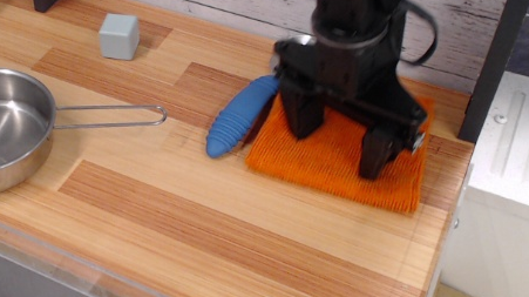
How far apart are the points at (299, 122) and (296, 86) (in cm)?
3.0
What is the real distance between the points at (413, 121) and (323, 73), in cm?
5.7
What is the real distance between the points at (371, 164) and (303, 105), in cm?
5.7
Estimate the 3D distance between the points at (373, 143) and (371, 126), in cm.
1.1
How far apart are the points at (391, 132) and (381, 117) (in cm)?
1.0
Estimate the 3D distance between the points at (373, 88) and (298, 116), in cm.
6.0
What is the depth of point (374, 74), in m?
0.408
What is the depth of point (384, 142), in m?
0.405
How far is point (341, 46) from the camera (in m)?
0.372
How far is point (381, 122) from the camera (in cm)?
40.8
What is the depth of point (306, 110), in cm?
45.9
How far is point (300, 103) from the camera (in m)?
0.448
